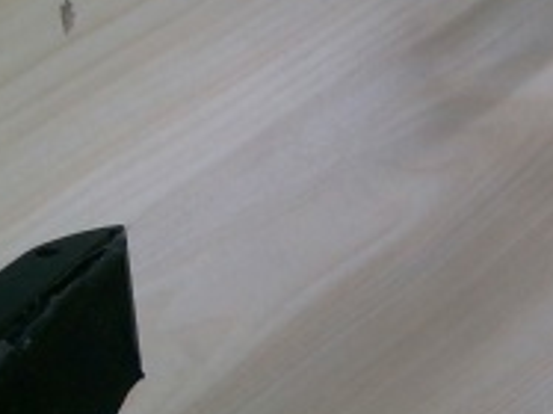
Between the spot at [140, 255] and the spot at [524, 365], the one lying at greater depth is the spot at [140, 255].
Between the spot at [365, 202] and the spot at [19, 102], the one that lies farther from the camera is the spot at [19, 102].
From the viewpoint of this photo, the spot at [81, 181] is 27 cm away.
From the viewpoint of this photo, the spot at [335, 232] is 24 cm away.
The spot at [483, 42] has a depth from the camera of 24 cm.
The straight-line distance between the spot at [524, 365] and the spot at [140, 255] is 15 cm.
